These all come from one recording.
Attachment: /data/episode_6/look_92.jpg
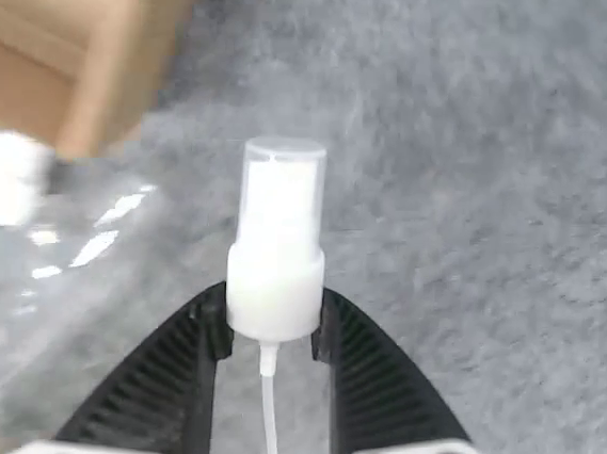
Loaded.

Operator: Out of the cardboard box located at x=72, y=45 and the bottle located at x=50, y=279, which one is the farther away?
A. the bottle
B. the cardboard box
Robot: A
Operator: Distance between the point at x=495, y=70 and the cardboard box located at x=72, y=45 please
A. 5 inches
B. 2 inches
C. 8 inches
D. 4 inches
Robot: A
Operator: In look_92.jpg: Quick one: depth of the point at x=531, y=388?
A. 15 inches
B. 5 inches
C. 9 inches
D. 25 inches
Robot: C
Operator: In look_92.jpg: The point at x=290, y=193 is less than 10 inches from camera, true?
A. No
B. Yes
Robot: B
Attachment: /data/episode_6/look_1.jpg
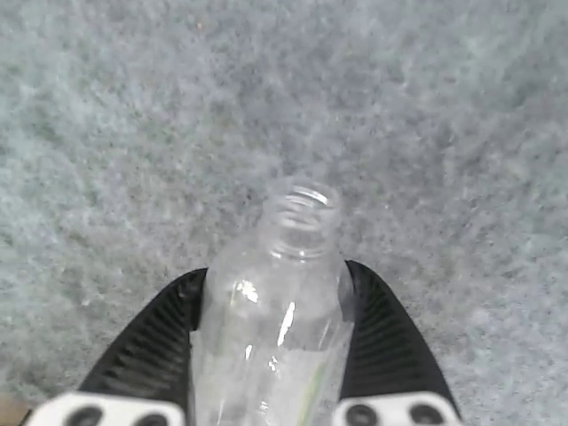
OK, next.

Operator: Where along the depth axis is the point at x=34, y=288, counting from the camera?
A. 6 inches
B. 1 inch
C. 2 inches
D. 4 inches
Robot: A
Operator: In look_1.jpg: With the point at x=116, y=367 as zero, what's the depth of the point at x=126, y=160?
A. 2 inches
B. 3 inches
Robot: A
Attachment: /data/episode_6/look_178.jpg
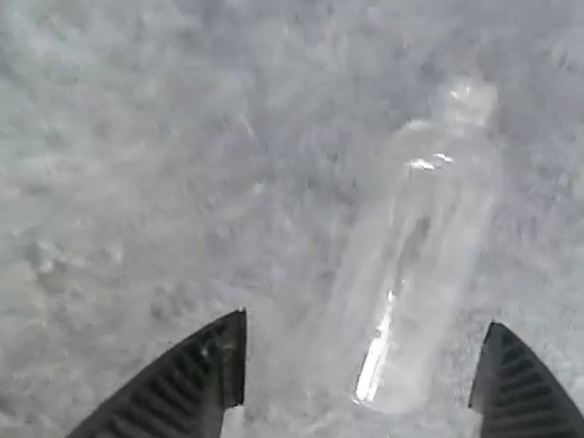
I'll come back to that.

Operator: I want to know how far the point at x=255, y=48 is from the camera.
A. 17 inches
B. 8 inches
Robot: B
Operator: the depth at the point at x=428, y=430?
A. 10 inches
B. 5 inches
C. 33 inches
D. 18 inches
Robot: A
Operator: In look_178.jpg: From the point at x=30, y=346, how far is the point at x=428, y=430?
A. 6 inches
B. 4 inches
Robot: A
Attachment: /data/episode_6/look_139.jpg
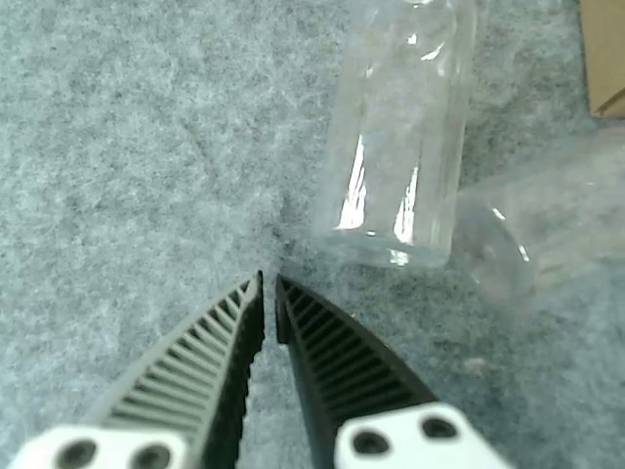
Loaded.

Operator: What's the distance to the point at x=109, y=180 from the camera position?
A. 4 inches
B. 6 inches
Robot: B
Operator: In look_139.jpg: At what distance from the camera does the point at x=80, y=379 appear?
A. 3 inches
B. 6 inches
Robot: B
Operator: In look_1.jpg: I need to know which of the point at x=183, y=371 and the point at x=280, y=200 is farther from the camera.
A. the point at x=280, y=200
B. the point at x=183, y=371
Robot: A
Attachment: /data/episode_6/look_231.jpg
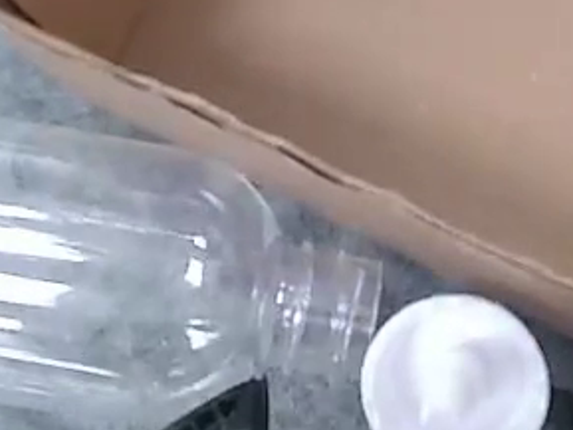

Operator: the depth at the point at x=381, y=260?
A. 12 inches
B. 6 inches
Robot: B
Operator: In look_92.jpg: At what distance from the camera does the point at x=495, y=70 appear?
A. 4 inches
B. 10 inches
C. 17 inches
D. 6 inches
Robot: D
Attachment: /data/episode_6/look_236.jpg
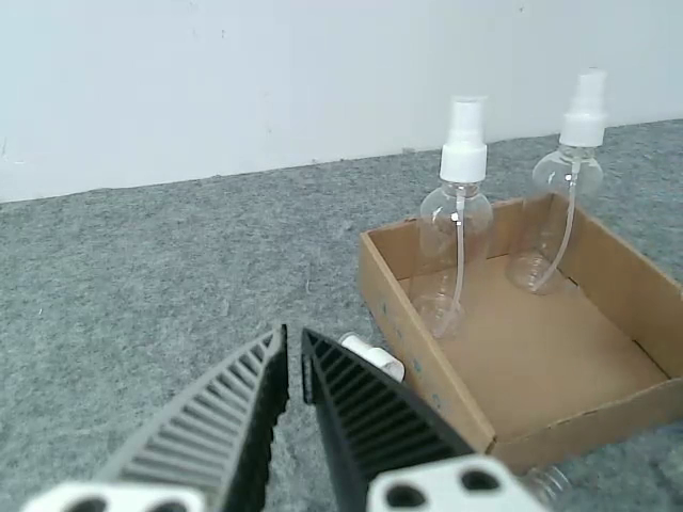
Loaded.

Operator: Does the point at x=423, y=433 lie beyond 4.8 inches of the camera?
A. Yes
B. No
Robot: B
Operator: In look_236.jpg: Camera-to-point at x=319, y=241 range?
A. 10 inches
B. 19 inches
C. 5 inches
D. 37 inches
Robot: B
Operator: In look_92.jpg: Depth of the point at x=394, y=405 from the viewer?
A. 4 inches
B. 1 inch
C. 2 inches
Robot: A
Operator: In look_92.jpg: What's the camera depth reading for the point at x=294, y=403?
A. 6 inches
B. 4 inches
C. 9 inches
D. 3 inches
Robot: C
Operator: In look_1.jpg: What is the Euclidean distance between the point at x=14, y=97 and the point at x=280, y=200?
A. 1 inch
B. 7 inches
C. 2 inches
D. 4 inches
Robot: D
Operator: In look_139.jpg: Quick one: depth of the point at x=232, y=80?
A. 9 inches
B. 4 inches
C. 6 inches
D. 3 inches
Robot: C
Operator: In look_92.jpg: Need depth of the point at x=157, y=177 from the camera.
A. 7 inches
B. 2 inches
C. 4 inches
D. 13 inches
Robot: A
